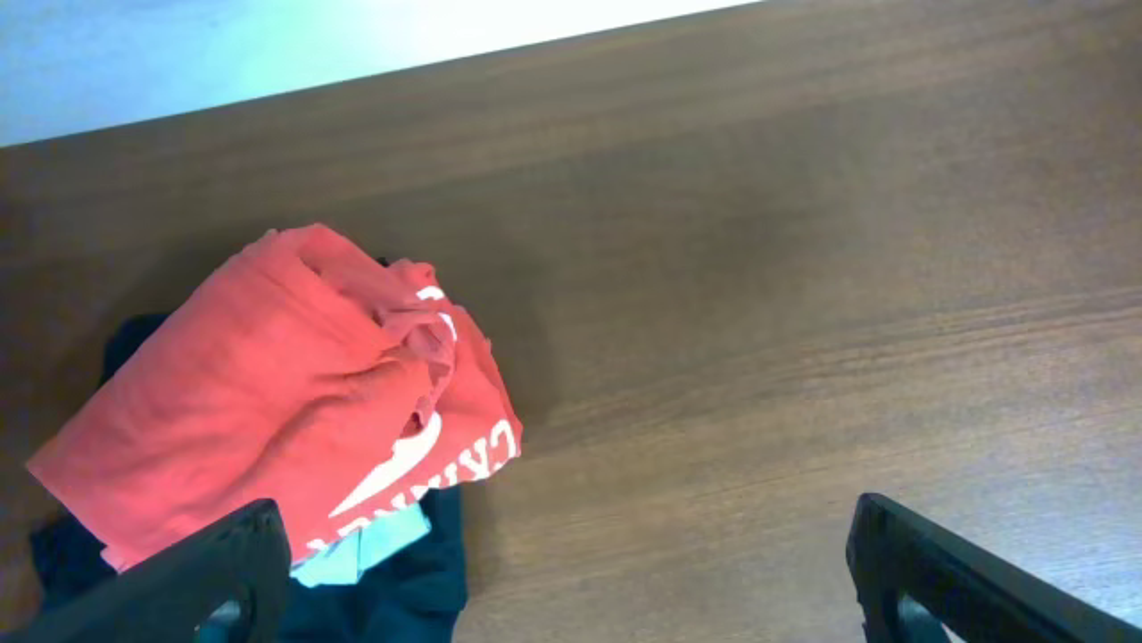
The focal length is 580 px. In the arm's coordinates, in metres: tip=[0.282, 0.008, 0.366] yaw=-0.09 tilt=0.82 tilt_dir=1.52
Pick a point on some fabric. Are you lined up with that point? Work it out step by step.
Fabric: at (314, 375)
Going straight down, the gripper lands at: (594, 541)
Offset right in the picture ≈ -0.176 m
Offset up in the picture ≈ 0.098 m
Picture right, in the arm's axes = (cos(yaw), sin(yaw)) = (cos(-0.09), sin(-0.09)) = (0.996, -0.090)
Picture up, in the arm's axes = (-sin(yaw), cos(yaw)) = (0.090, 0.996)
Move = offset right × picture right + offset up × picture up = -0.176 × (0.996, -0.090) + 0.098 × (0.090, 0.996) = (-0.166, 0.113) m
Target = tip + move = (0.282, 0.008) + (-0.166, 0.113) = (0.116, 0.121) m
Length of the move = √((-0.166)² + 0.113²) = 0.201 m
Lined up (within 0.02 m)? 0.201 ≥ 0.02, so no
